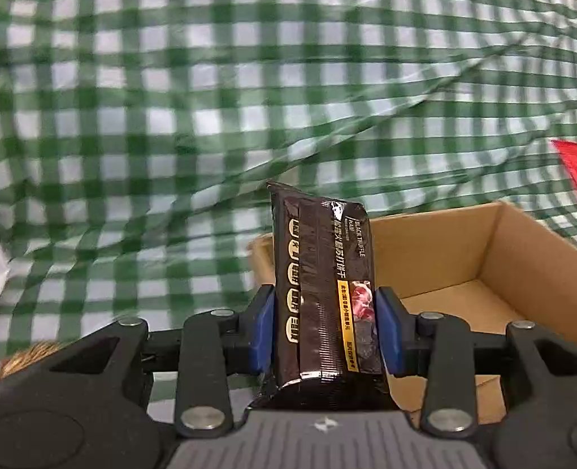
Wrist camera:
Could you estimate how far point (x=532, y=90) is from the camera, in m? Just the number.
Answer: 0.659
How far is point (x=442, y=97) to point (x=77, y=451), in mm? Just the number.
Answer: 664
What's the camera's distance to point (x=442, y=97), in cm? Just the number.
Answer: 60.4
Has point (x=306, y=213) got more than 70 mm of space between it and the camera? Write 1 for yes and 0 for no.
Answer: 1
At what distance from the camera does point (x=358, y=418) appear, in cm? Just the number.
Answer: 6.4
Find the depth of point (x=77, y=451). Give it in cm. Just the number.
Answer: 5.3
